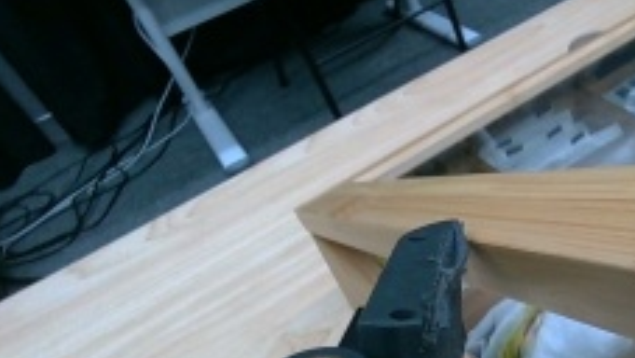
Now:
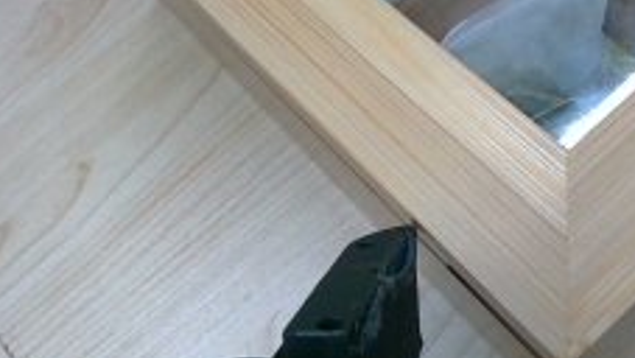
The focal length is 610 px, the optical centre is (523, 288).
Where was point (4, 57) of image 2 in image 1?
out of view
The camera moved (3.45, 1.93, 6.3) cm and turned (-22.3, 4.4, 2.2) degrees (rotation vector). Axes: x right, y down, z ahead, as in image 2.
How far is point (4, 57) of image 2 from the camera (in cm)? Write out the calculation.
In image 1: out of view, so can't triangulate
Depth: about 23.1 cm
